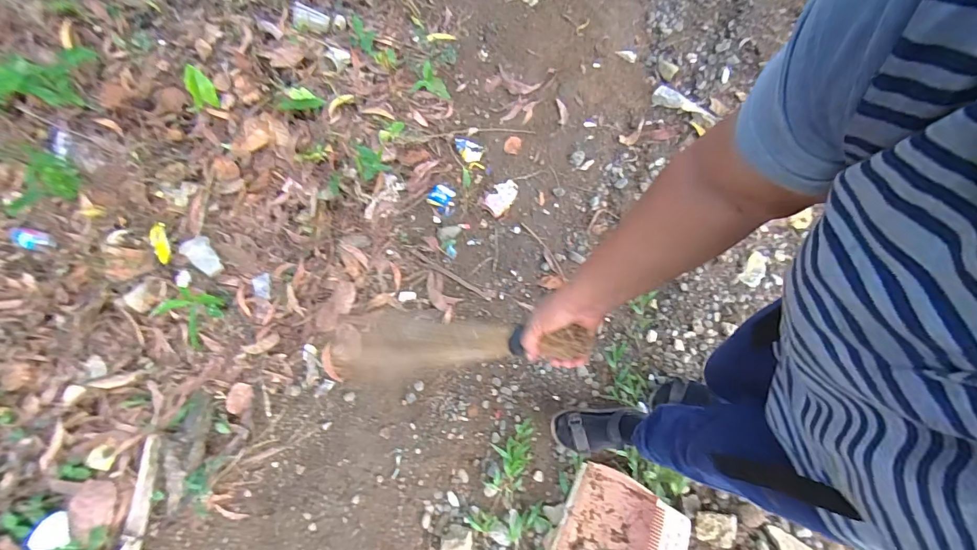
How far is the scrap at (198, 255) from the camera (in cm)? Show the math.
Edges: (190, 239), (212, 276)
Physical span ≈ 12.3 cm
Apparent span = √((212 - 190)² + (276 - 239)²) = 43 px
Focal length ≈ 420 px
Depth = focal length × physical span / apparent span = 420 × 12.3 / 43 = 120.1 cm
